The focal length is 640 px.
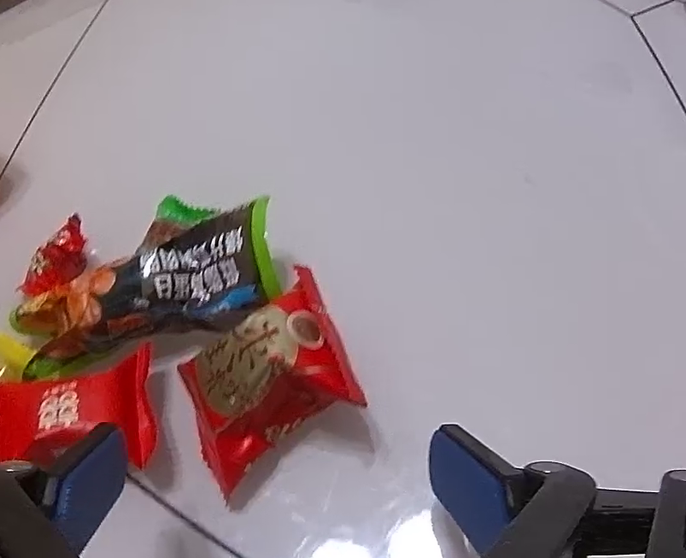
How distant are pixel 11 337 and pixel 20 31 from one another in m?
0.34

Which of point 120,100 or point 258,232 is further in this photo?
point 120,100

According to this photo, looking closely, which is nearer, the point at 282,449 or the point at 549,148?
the point at 282,449

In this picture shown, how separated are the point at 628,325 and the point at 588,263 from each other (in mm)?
30

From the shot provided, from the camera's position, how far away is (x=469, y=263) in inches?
9.38

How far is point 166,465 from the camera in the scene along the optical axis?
205 mm

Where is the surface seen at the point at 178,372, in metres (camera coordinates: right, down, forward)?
(-0.057, 0.033, 0.214)

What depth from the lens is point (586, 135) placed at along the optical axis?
0.891 ft

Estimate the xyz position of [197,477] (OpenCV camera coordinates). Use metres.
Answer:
(-0.047, 0.066, 0.200)

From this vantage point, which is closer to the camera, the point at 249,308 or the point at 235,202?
the point at 249,308

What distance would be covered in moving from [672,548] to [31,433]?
18.4 cm

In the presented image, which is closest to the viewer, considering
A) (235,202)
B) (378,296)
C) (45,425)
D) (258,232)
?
(45,425)

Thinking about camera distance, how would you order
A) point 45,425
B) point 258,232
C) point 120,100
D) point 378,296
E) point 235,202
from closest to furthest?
point 45,425 → point 258,232 → point 378,296 → point 235,202 → point 120,100

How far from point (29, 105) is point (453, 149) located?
0.27 meters

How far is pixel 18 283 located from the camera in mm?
269

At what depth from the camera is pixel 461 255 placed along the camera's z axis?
0.791 ft

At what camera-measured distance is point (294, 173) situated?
28.3 cm

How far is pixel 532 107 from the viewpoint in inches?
11.35

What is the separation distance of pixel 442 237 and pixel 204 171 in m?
0.12

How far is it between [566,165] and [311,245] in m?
0.12

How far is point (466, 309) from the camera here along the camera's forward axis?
0.23m

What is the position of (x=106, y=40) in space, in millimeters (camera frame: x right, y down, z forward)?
(-164, -169, 405)

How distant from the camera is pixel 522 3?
1.143ft
